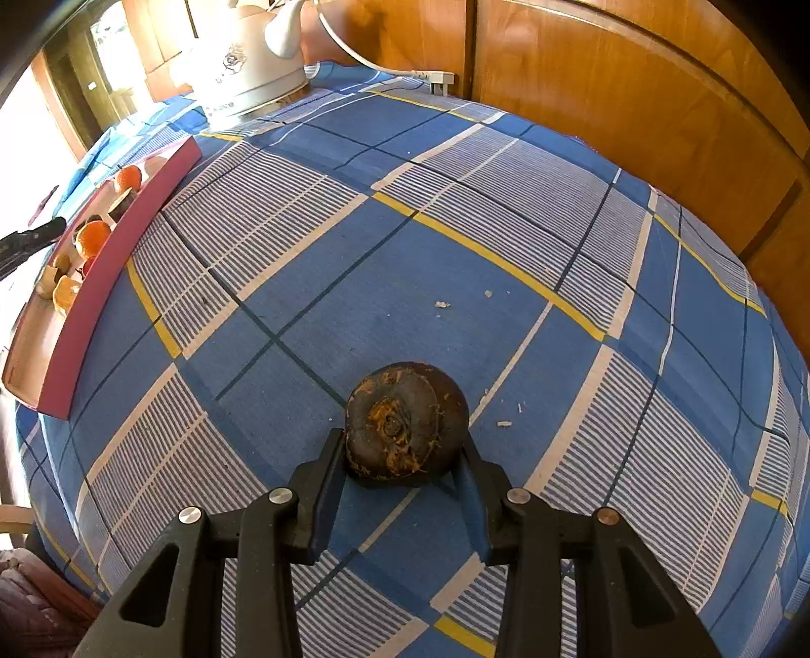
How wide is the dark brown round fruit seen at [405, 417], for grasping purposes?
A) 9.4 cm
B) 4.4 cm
B

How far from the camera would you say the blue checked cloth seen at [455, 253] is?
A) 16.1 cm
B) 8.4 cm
A

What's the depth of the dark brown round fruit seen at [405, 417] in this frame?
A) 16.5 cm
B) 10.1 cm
B

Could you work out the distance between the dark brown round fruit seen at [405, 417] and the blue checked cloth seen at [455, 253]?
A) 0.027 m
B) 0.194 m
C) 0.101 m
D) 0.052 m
C

